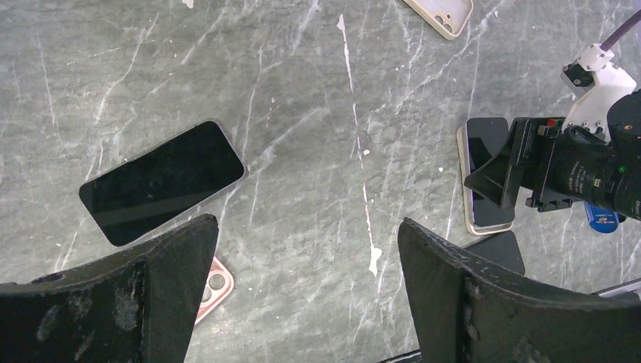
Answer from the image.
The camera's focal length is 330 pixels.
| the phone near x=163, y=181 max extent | 0.146 meters. |
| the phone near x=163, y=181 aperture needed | 0.069 meters. |
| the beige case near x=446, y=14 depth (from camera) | 0.458 meters. |
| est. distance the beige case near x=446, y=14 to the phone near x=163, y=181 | 0.431 meters. |
